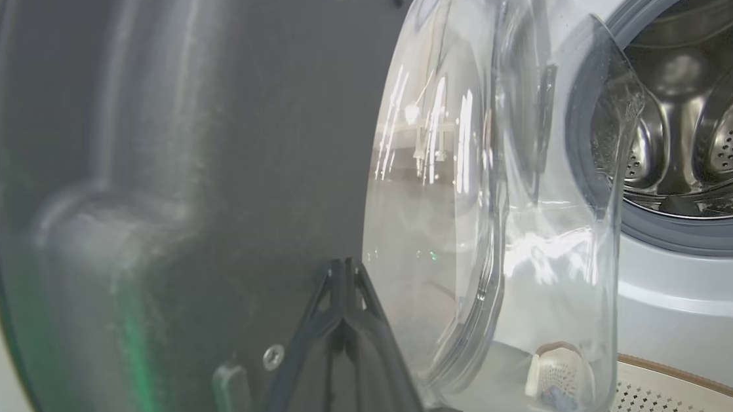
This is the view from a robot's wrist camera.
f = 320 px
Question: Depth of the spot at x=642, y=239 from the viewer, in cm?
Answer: About 41cm from the camera.

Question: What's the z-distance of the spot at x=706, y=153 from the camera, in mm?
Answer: Its depth is about 586mm.

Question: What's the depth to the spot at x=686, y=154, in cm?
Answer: Around 60cm.

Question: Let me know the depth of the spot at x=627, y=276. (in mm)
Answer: Roughly 442mm from the viewpoint.

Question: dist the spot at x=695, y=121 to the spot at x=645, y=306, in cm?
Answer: Around 38cm, point to point.

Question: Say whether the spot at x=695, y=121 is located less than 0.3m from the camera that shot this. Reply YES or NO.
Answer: NO

